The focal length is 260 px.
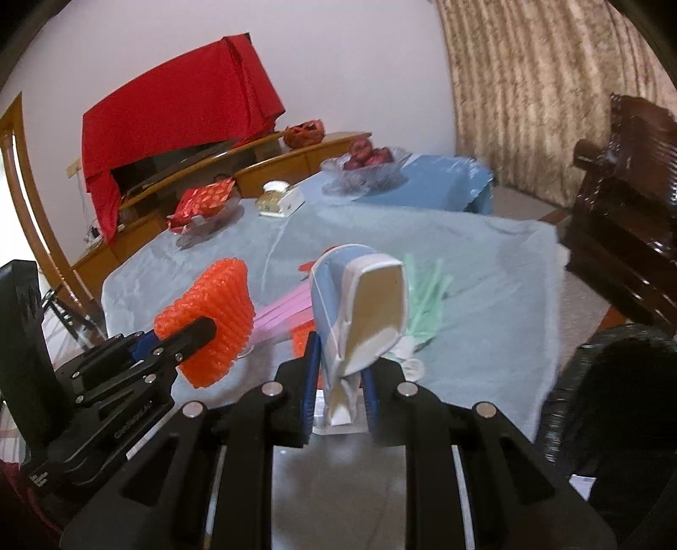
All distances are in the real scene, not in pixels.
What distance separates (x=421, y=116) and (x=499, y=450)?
2.384 metres

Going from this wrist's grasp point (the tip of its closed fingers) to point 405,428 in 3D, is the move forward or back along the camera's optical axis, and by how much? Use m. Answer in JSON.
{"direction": "back", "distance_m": 0.066}

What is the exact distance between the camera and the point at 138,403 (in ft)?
0.253

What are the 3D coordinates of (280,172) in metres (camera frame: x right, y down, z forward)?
(-0.317, -0.567, 1.295)

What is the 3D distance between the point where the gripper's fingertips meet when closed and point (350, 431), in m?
0.126

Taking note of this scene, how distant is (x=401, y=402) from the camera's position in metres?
0.071

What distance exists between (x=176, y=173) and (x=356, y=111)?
4.301 feet

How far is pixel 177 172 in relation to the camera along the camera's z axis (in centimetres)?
108.9

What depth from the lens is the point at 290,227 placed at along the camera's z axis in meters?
0.590

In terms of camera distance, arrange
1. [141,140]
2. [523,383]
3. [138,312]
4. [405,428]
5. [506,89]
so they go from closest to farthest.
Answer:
[405,428]
[523,383]
[138,312]
[141,140]
[506,89]

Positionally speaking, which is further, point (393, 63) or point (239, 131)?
point (393, 63)

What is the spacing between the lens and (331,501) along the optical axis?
0.157 m

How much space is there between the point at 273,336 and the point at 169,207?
1.441 metres

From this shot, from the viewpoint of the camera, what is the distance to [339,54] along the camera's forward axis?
1341 mm

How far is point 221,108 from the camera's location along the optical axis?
105.9 cm

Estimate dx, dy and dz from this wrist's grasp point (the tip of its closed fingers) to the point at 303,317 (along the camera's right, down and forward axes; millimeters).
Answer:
(-44, 11, 178)

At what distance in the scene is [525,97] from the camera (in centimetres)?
120.1

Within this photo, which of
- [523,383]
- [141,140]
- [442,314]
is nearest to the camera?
[523,383]

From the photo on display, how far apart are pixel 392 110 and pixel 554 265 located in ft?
6.439

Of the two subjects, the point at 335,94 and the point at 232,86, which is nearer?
the point at 232,86

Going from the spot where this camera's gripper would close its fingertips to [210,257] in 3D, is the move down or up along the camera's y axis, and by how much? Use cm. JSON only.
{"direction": "up", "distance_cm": 8.4}

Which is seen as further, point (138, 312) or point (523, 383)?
point (138, 312)

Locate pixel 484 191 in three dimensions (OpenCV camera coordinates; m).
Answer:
(0.552, -0.327, 0.843)

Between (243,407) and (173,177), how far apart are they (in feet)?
4.612

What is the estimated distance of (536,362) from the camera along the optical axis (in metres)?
0.190

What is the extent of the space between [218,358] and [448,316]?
0.251 m

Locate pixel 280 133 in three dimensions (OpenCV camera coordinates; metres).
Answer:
(-0.323, -0.794, 1.243)
